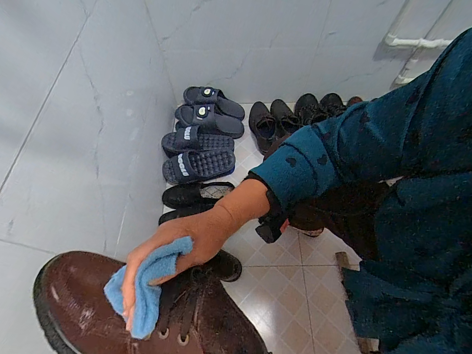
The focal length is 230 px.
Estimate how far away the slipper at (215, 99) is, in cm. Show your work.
Opposite edges: (183, 91), (244, 110)
Physical span across the view ≈ 27.0 cm
Span in pixels = √((244 - 183)² + (110 - 91)²) = 64 px
Depth = focal length · physical span / span in pixels = 230 · 27.0 / 64 = 97.0 cm
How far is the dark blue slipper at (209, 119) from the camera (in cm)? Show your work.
Opposite edges: (175, 110), (244, 126)
Physical span across the view ≈ 28.7 cm
Span in pixels = √((244 - 175)² + (126 - 110)²) = 71 px
Depth = focal length · physical span / span in pixels = 230 · 28.7 / 71 = 93.0 cm
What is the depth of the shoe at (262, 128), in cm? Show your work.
Opposite edges: (254, 103), (271, 145)
Physical span across the view ≈ 19.5 cm
Span in pixels = √((271 - 254)² + (145 - 103)²) = 45 px
Depth = focal length · physical span / span in pixels = 230 · 19.5 / 45 = 99.7 cm
